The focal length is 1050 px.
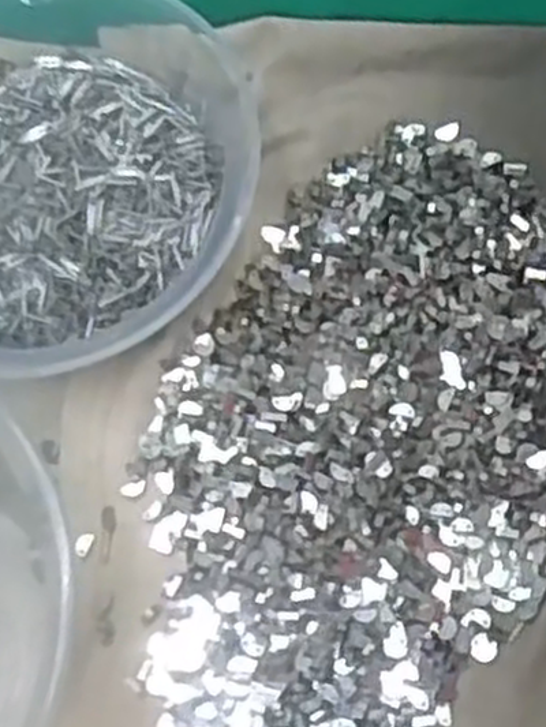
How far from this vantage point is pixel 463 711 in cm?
26.7

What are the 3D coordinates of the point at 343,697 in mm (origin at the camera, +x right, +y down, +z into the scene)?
(18, 85, 265)

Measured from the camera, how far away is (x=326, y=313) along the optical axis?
297 mm

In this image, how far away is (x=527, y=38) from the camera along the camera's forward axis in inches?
12.46

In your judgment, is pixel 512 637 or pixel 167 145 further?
pixel 167 145

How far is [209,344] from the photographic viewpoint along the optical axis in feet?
1.00

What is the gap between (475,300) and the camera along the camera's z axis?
29.2cm

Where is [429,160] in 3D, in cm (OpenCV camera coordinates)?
(4.7, -6.1, 31.7)

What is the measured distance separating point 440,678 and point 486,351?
0.289 ft

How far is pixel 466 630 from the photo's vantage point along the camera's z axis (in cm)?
27.2

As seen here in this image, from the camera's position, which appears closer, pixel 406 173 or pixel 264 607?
pixel 264 607

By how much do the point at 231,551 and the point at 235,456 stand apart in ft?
0.09

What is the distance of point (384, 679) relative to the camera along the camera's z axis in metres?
0.27

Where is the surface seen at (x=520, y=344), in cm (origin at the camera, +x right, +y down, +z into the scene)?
(6.8, -0.5, 28.9)

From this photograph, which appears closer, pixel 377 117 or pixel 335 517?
pixel 335 517

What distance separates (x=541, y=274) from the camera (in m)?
0.30

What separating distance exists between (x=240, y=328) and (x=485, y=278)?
0.232ft

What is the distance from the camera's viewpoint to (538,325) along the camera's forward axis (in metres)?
0.29

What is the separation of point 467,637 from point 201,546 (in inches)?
2.94
